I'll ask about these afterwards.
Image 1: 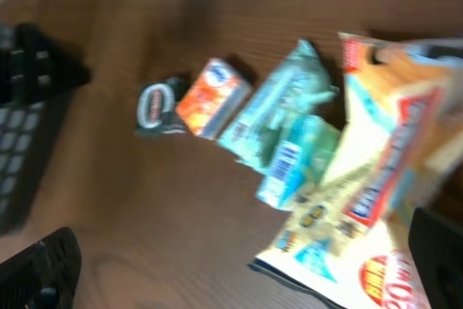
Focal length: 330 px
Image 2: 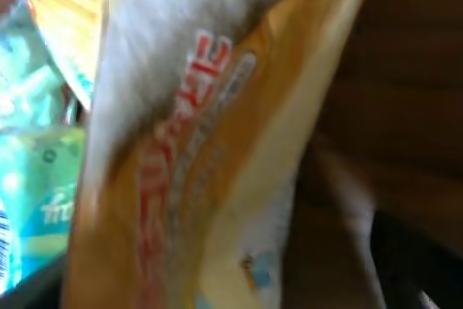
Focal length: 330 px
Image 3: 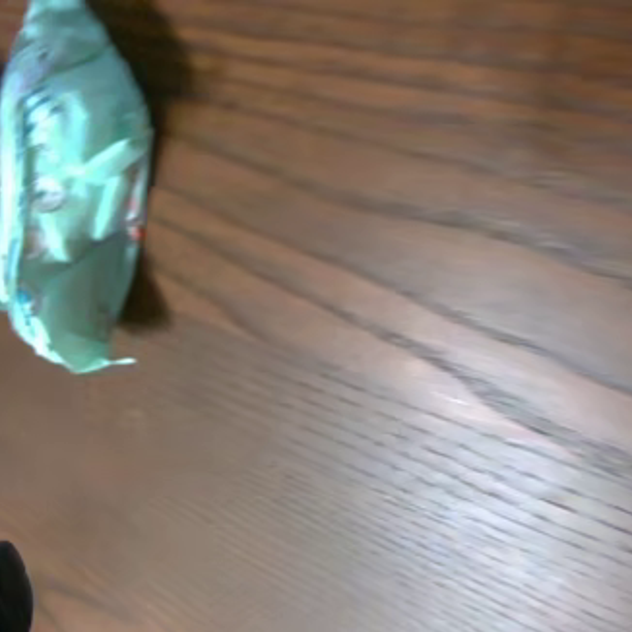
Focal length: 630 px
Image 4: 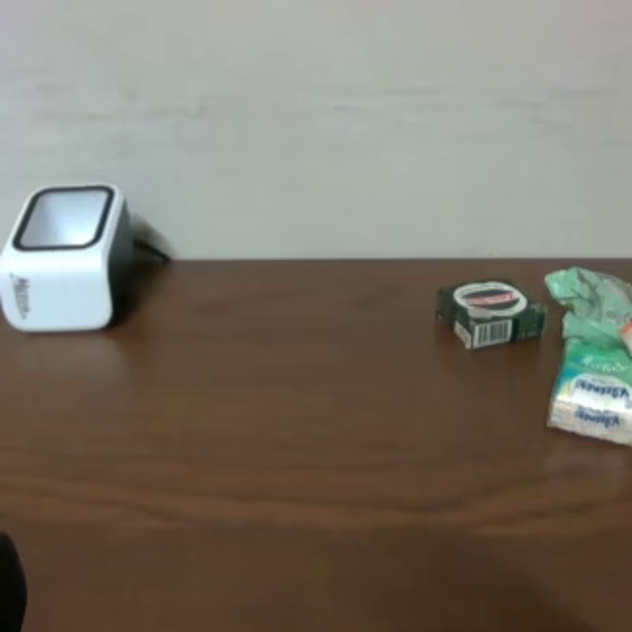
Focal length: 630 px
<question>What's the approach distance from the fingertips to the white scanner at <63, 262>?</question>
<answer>38.5 centimeters</answer>
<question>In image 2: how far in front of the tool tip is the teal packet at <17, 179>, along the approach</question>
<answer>2.2 centimeters</answer>
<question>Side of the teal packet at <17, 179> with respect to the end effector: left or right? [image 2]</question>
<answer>left</answer>
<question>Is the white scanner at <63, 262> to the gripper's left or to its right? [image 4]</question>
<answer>left</answer>
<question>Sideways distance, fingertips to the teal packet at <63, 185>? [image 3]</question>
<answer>8.0 centimeters left</answer>
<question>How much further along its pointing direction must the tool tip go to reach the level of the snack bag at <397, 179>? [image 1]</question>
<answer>6.9 centimeters</answer>
